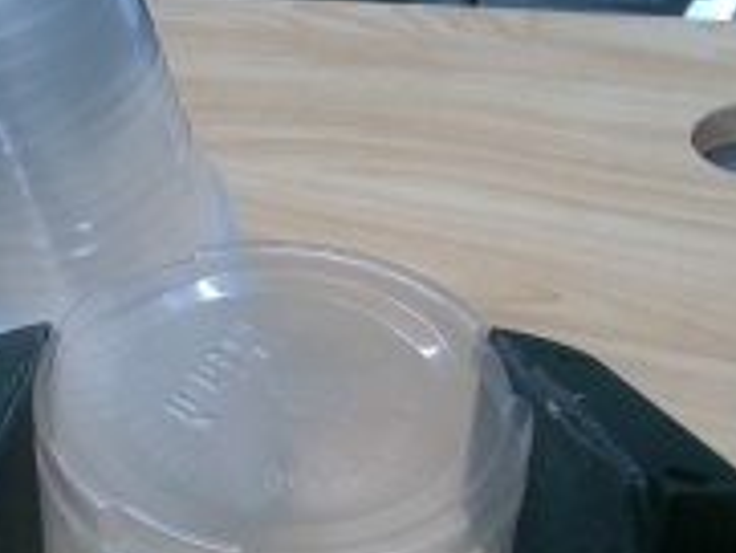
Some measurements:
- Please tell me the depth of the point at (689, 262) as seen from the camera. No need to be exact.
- 12 in
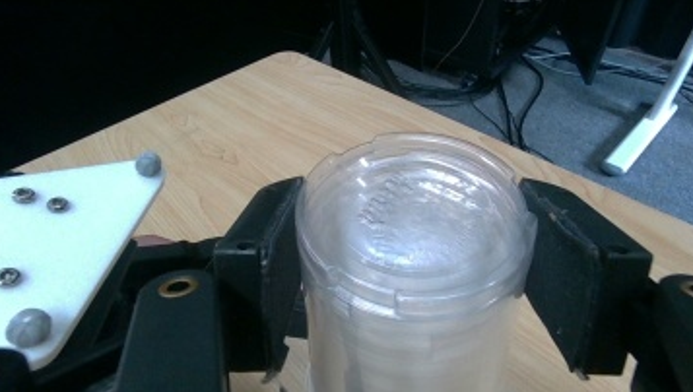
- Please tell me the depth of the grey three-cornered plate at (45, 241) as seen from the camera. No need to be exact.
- 4 in
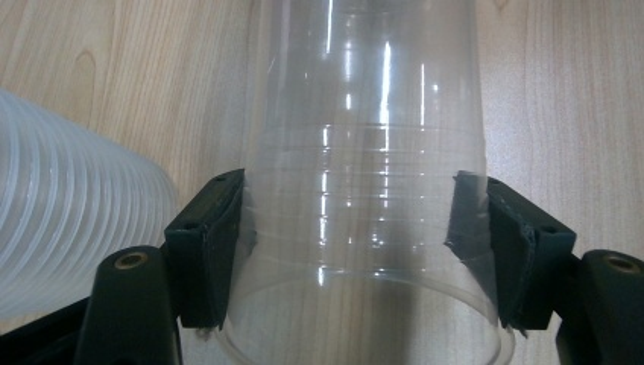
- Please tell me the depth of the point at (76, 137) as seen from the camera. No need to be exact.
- 4 in
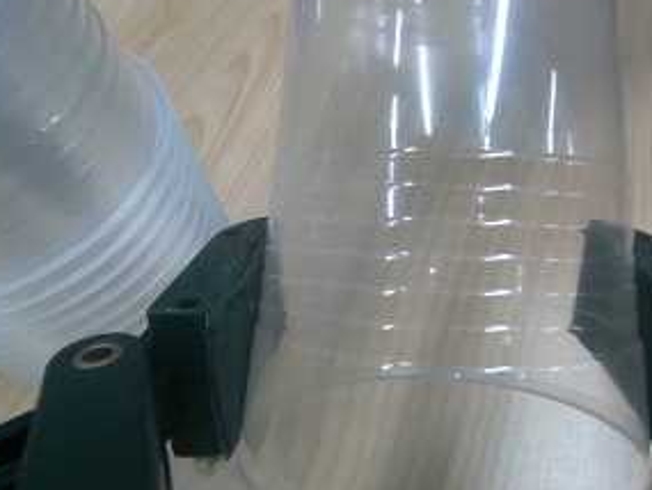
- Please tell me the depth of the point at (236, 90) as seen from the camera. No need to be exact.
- 10 in
